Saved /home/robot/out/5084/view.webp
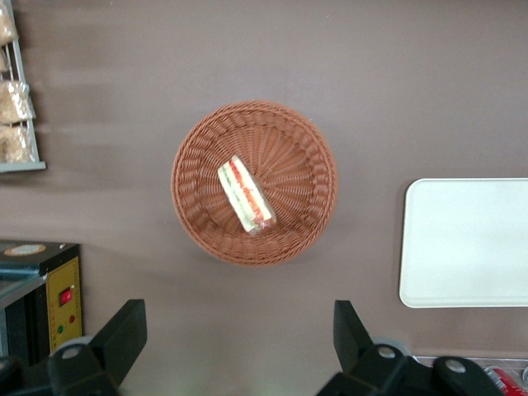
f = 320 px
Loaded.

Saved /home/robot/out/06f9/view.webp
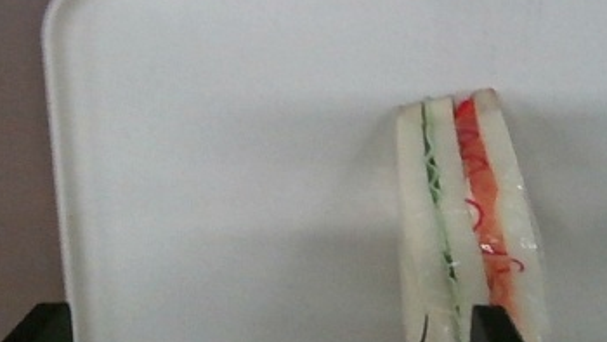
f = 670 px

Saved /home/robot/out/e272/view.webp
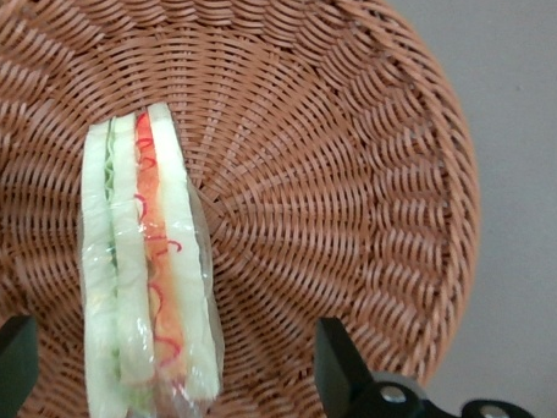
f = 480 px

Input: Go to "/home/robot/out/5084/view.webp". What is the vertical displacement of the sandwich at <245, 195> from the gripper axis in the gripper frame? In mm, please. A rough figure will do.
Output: Up 2 millimetres
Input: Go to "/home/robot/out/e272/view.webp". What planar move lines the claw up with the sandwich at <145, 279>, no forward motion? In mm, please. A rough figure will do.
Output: Left 14 millimetres and up 9 millimetres
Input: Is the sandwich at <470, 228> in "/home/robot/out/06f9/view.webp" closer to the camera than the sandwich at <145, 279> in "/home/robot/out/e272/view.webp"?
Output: No
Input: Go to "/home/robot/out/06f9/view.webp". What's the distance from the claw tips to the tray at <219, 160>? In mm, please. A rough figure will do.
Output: 171 millimetres
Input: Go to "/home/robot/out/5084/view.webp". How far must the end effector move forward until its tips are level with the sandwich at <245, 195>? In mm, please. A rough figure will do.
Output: 367 millimetres
